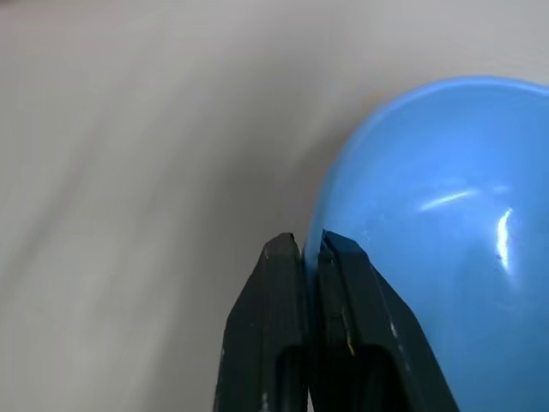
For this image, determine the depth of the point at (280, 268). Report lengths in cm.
7.2 cm
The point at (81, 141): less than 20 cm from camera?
Yep
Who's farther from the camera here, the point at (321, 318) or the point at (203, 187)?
The point at (203, 187)
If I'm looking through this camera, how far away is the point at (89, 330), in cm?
12.9 cm
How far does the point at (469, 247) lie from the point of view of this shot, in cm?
12.9 cm
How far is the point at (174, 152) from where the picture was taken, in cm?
15.9 cm
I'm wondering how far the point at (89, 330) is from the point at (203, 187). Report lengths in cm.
7.3 cm
